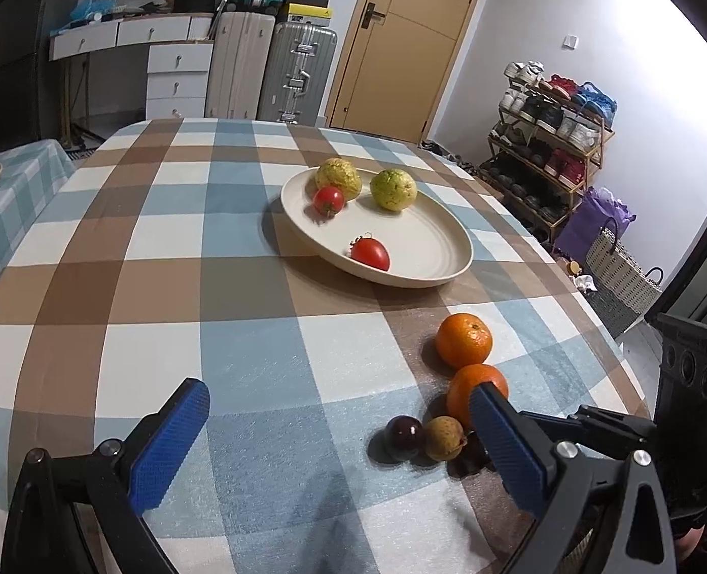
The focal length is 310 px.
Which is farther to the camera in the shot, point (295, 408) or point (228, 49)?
point (228, 49)

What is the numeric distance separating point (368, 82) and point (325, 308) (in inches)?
94.66

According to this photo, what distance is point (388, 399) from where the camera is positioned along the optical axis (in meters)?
0.184

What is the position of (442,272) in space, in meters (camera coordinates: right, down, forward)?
(0.086, -0.014, 0.293)

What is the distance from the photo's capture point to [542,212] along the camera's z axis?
1.424 meters

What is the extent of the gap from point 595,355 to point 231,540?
0.402 metres

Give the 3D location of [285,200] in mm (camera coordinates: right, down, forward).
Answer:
(-62, -80, 277)

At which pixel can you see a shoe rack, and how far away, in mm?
[550,141], 1385 mm

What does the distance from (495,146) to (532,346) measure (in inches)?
77.75

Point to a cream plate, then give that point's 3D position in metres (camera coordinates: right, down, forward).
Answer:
(439, 239), at (0.097, -0.054, 0.341)

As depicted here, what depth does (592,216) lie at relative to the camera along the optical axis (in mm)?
1112

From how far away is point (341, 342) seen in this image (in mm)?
206

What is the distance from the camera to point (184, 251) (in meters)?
0.223

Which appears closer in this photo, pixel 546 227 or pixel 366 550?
pixel 366 550

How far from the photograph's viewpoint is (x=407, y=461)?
156 millimetres

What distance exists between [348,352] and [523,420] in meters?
0.134

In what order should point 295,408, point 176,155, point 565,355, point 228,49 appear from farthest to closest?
point 228,49, point 176,155, point 565,355, point 295,408

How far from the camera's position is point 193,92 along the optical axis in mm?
1270

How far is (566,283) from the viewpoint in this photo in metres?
0.397
